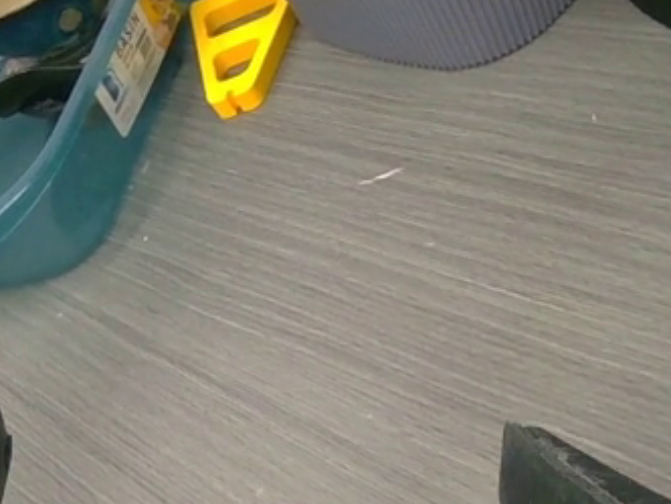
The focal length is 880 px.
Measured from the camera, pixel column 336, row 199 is 49.6 centimetres away.
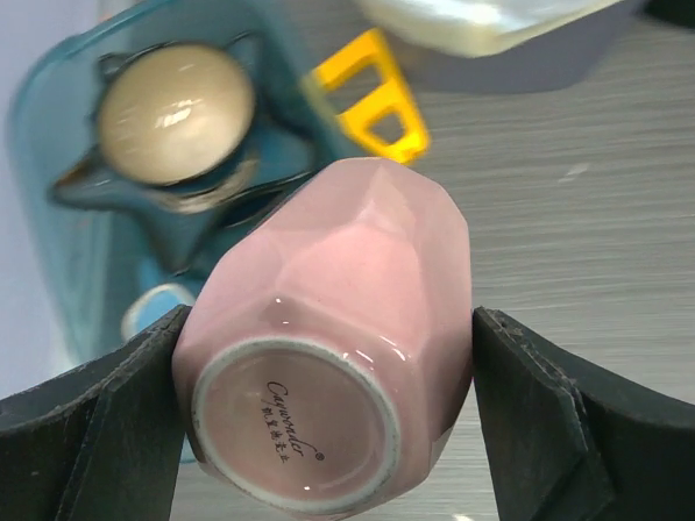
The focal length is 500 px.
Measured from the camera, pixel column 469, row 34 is 28.2 centimetres away.
